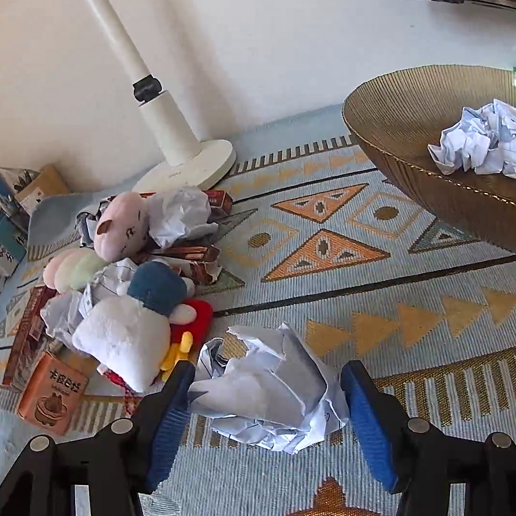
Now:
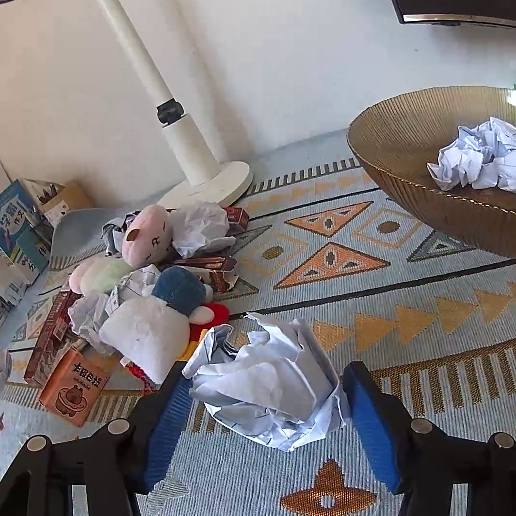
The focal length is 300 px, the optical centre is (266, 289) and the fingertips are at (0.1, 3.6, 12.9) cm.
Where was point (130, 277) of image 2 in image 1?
[104, 272]
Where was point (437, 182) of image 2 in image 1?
[438, 165]
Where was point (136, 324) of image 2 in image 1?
[111, 328]
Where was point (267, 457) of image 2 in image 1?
[261, 475]
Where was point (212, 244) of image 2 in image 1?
[192, 232]
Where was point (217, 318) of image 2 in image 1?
[199, 317]
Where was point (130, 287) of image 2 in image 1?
[104, 284]
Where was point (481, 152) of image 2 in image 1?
[488, 136]
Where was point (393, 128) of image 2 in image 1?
[390, 106]
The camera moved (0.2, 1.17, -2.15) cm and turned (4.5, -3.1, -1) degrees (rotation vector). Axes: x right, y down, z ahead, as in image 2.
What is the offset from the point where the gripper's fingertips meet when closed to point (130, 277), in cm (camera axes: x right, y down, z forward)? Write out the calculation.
Match in image 1: (104, 272)
Lens distortion: significant, but it mostly cancels in the depth
Without the rotation = (104, 272) rotated by (-4.5, 3.1, 1) degrees = (125, 293)
Parallax in y = 293 - 277 = 16 px
Pixels from centre = 293 - 289 = 4 px
Depth = (focal length × move down - pixels from centre × move ahead) / parallax = (300 × 1.17 - 4 × (-2.15)) / 16 = (351 - (-8.6)) / 16 = 359.6 / 16 = 22.5 cm
Right of the camera ≈ -11.0 cm
Down from the camera ≈ -1.0 cm
From the fingertips = (right, down, depth) - fingertips = (-11.0, -1.0, 22.5) - (0.1, 3.6, 12.9) = (-11.1, -4.6, 9.6) cm
Between the fingers? no
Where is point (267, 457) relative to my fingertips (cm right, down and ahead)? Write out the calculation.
Match in image 1: (261, 475)
Lens distortion: too large to triangulate
Depth by eye ≈ 14.0 cm
Right of the camera ≈ 0.1 cm
Down from the camera ≈ 8.8 cm
From the fingertips = (right, down, depth) - fingertips = (0.1, 8.8, 14.0) - (0.1, 3.6, 12.9) = (0.0, 5.2, 1.1) cm
Between the fingers? no
